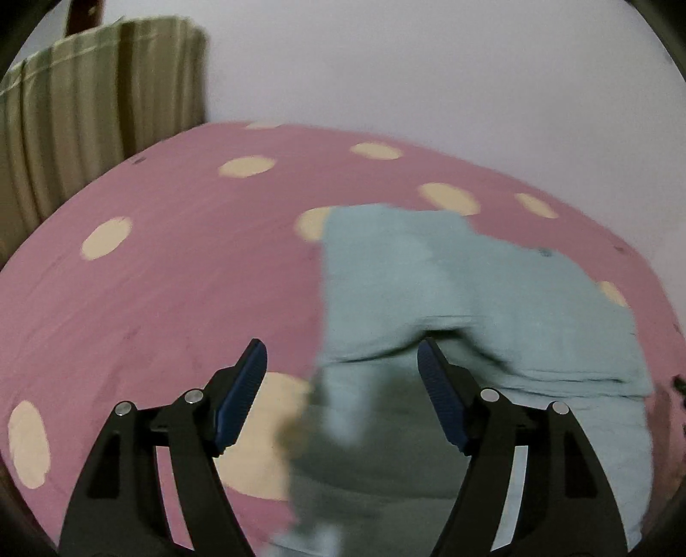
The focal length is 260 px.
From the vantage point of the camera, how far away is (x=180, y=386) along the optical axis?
0.165 meters

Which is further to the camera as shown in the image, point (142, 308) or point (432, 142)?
point (432, 142)

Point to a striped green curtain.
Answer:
(94, 112)

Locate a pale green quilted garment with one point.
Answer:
(472,300)

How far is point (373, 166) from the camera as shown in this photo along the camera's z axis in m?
0.470

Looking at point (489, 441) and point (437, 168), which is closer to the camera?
point (489, 441)

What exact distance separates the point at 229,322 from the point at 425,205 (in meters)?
0.329

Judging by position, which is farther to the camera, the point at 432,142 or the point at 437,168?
the point at 432,142

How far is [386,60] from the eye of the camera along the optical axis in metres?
0.483

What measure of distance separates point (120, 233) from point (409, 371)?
0.431m

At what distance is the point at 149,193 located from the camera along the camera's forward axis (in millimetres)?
372

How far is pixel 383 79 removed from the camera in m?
0.521

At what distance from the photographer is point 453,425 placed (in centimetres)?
7.0

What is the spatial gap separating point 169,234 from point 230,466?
29.9 cm

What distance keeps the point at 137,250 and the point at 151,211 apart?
10.2cm

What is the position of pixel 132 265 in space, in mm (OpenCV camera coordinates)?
(-268, -17, 251)

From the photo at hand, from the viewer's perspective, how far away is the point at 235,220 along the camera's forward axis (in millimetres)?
327

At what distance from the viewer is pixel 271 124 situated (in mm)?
647

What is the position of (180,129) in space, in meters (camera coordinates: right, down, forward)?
(-0.557, -0.512, 0.656)
